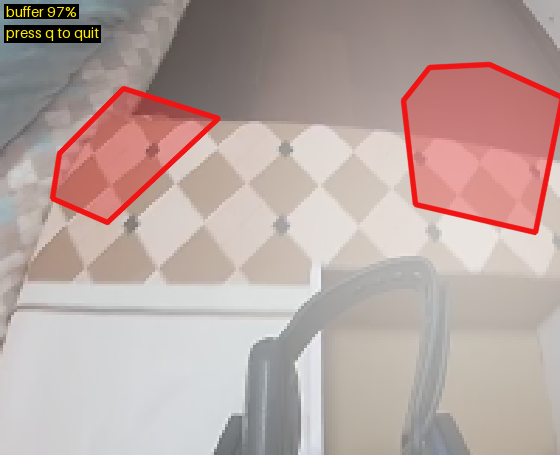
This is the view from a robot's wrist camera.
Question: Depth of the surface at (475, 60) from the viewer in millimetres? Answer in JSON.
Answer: {"answer_mm": 1354}

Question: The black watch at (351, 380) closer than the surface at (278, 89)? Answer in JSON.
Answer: {"answer": true}

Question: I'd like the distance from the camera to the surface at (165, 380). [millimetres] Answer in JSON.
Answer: {"answer_mm": 286}

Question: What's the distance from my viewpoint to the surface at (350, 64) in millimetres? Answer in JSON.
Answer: {"answer_mm": 1284}

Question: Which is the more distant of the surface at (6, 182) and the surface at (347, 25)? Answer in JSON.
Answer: {"answer": "surface at (347, 25)"}

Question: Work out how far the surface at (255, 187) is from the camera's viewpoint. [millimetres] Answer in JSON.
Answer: {"answer_mm": 385}

